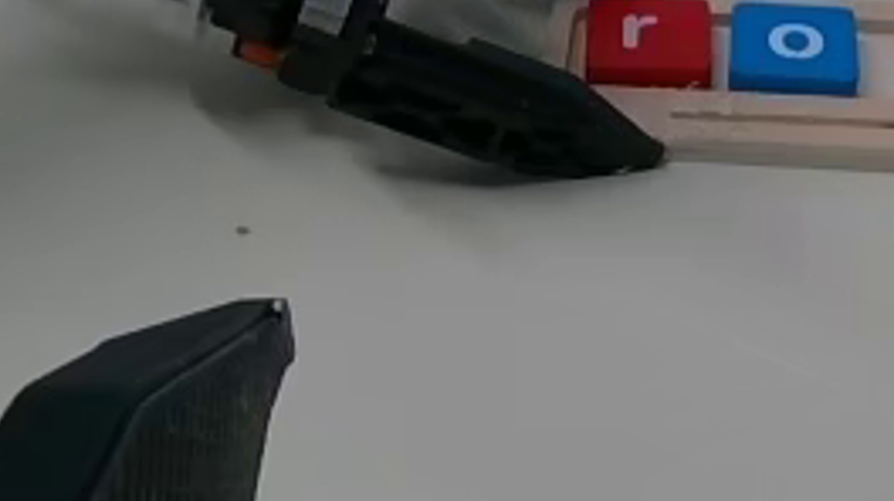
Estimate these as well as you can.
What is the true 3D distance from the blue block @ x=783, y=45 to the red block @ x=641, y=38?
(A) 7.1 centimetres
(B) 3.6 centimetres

(B)

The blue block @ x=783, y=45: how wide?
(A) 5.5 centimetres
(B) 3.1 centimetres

(B)

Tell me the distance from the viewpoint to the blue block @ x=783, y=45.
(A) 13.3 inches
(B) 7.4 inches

(A)

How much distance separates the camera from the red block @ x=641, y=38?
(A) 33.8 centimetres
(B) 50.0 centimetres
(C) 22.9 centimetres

(A)

